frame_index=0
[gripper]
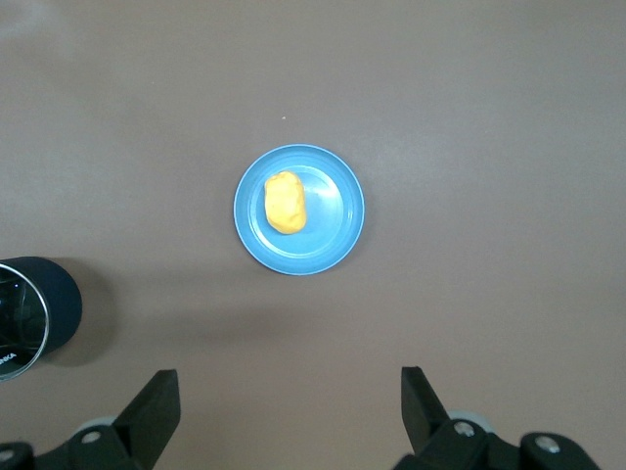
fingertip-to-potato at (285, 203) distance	392 mm.
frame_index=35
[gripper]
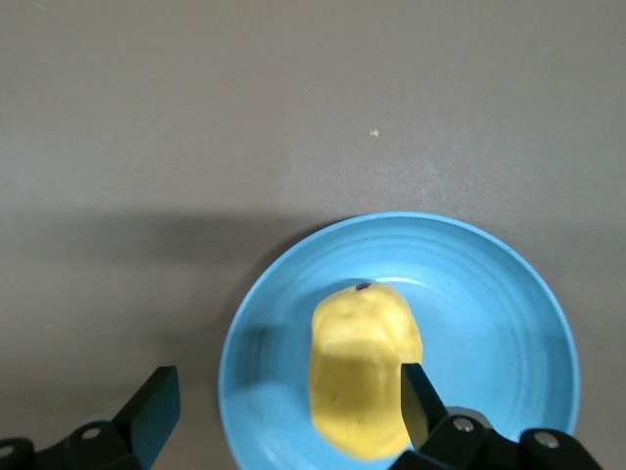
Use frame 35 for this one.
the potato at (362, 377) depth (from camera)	174 mm.
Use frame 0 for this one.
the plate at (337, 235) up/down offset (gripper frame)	Up by 13 mm.
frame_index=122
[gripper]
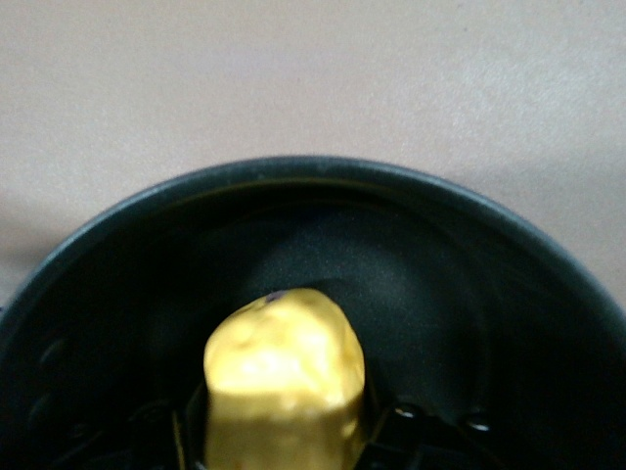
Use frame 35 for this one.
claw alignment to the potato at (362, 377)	Right by 33 mm, down by 6 mm.
